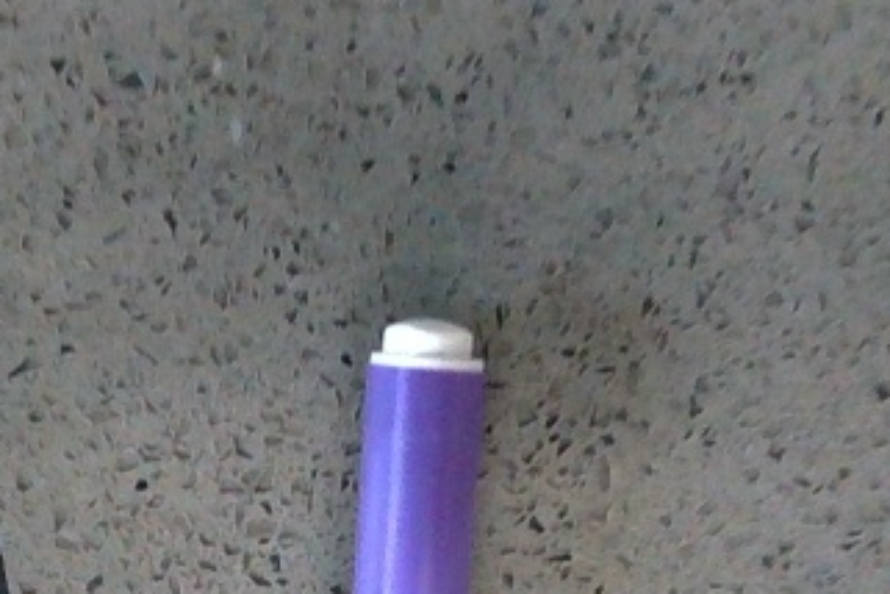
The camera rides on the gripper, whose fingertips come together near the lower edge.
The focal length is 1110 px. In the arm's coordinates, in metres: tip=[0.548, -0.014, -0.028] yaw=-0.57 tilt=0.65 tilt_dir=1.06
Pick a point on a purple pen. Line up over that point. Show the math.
Purple pen: pixel (428, 381)
Going straight down, the gripper lands at: (415, 556)
Gap right in the image ≈ 0.001 m
Gap up in the image ≈ 0.022 m
Image right, in the arm's axes = (cos(yaw), sin(yaw)) = (cos(-0.57), sin(-0.57)) = (0.842, -0.540)
Image up, in the arm's axes = (-sin(yaw), cos(yaw)) = (0.540, 0.842)
Move = gap right · image right + gap up · image up = 0.001 · (0.842, -0.540) + 0.022 · (0.540, 0.842) = (0.013, 0.018) m
Goal = tip + move = (0.548, -0.014) + (0.013, 0.018) = (0.561, 0.004) m
Length of the move = √(0.013² + 0.018²) = 0.022 m
Lined up already (within 0.02 m)? 0.022 ≥ 0.02, so no
